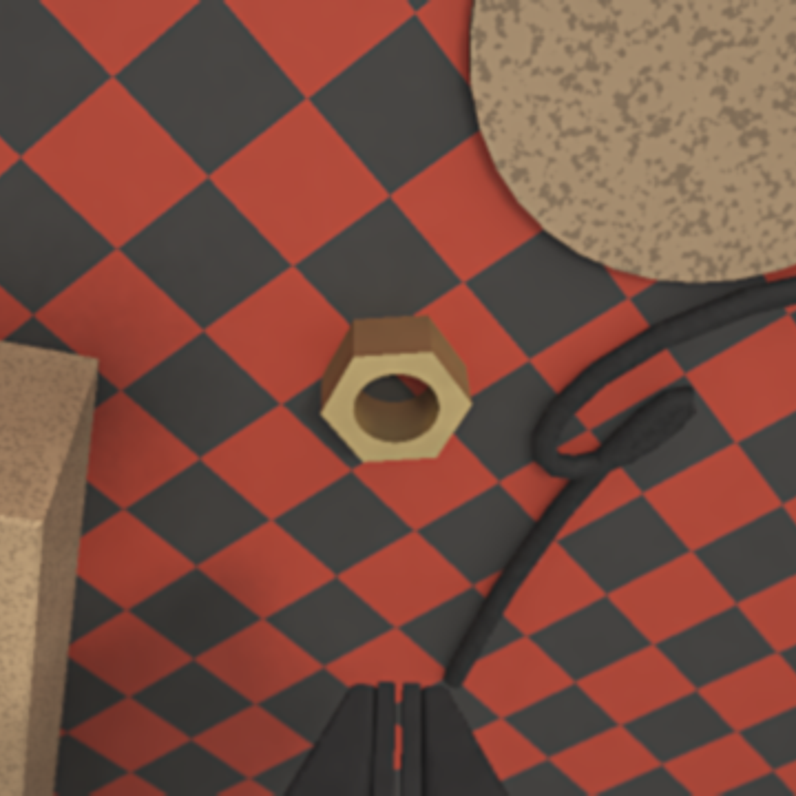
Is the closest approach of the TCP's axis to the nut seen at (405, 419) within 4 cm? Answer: Yes.
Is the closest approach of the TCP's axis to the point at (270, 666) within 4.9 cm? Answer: No.
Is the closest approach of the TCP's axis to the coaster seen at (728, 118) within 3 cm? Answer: No.
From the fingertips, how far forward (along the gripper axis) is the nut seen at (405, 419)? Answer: Approx. 8.7 cm.
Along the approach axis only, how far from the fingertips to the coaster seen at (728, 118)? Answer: Approx. 9.2 cm.
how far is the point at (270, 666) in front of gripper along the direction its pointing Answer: Approx. 9.1 cm.
